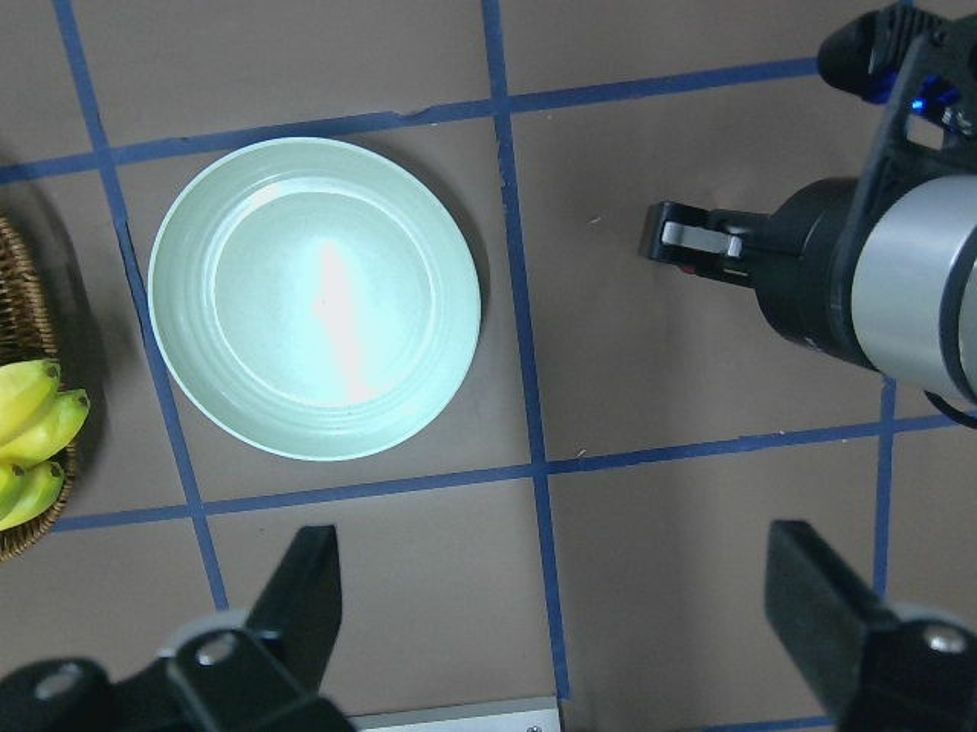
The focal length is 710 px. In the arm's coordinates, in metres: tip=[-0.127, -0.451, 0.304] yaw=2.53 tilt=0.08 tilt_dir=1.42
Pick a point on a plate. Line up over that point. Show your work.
Plate: pixel (316, 305)
Where the gripper would land: (511, 293)
Gap right in the picture ≈ -0.123 m
Gap up in the picture ≈ -0.003 m
Picture right, in the arm's axes = (cos(yaw), sin(yaw)) = (cos(2.53), sin(2.53)) = (-0.819, 0.574)
Picture up, in the arm's axes = (-sin(yaw), cos(yaw)) = (-0.574, -0.819)
Move = gap right × picture right + gap up × picture up = -0.123 × (-0.819, 0.574) + (-0.003) × (-0.574, -0.819) = (0.102, -0.068) m
Goal = tip + move = (-0.127, -0.451) + (0.102, -0.068) = (-0.025, -0.519) m
Distance to move = √(0.102² + (-0.068)²) = 0.123 m
Lined up already (within 0.02 m)? 0.123 ≥ 0.02, so no
